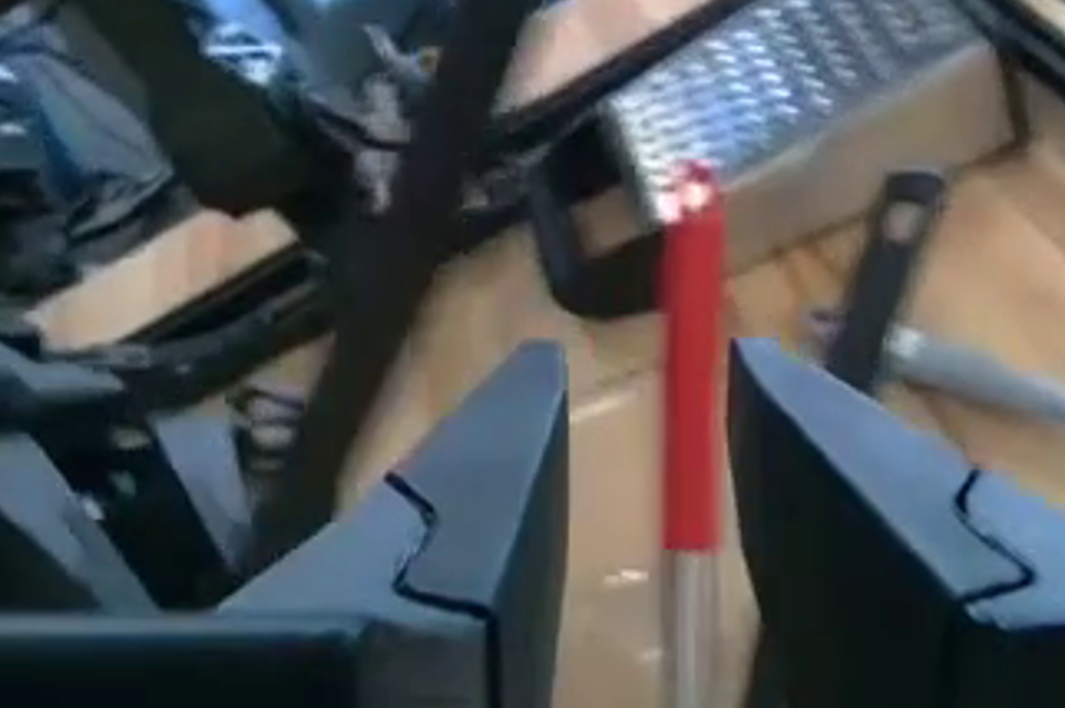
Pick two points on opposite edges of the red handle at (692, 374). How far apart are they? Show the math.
Physical size: about 13.2 cm
Edges: (692, 167), (692, 550)
Apparent size = 550 - 167 = 383 px
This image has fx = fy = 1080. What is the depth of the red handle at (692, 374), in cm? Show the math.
Depth = focal length * physical size / apparent size = 1080 * 13.2 / 383 = 37.2 cm
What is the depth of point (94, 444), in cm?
26.1
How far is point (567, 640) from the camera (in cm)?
44.8
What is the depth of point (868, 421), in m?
0.09
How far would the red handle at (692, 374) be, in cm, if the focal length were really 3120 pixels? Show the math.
Depth = focal length * physical size / apparent size = 3120 * 13.2 / 383 = 107.5 cm
